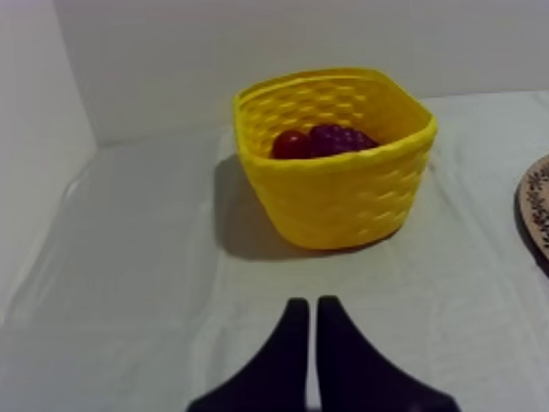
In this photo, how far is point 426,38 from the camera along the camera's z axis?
2.088ft

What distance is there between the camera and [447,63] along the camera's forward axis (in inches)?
25.86

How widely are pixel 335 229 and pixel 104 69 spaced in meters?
0.514

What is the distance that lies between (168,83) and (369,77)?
1.152 feet

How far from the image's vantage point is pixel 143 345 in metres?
0.364

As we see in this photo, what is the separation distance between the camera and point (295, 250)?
430 millimetres

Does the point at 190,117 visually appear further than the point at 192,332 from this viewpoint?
Yes

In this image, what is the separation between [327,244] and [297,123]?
0.212 meters

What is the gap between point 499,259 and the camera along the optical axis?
36.4 centimetres

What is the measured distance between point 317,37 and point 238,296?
446mm

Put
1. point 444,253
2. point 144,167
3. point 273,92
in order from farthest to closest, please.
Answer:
point 144,167 → point 273,92 → point 444,253

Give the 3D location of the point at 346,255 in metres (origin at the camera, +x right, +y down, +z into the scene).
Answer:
(0.071, 0.049, 0.411)

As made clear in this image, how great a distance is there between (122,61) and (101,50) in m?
0.044

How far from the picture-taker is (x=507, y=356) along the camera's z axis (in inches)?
11.01

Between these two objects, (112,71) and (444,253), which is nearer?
(444,253)

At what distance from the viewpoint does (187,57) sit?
2.172 feet

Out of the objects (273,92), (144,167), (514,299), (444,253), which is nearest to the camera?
(514,299)

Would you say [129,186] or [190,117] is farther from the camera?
[190,117]

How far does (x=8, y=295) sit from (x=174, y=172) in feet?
0.978

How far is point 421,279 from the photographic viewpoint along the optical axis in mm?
366

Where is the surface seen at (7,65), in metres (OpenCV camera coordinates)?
(-0.370, -0.192, 0.475)

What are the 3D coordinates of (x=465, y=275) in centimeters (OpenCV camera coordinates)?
(17.5, 6.4, 35.9)

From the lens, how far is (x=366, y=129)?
0.544 m
